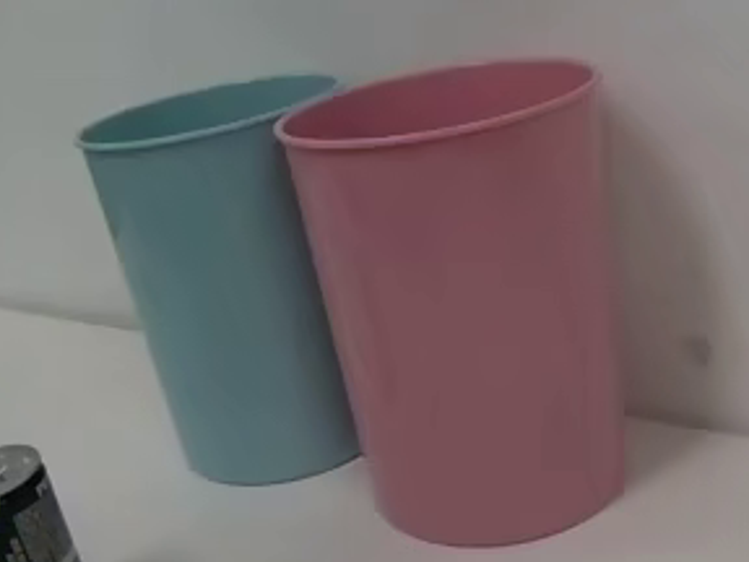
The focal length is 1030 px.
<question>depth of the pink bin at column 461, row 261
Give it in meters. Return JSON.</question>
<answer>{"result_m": 0.470}</answer>
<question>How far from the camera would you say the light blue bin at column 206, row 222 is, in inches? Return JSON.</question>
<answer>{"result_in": 22.1}</answer>
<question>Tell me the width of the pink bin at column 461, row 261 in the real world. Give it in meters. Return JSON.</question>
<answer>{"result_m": 0.141}</answer>
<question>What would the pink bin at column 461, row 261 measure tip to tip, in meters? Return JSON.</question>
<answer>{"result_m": 0.263}</answer>
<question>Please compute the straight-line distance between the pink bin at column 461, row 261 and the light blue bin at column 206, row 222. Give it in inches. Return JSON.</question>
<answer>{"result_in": 6.5}</answer>
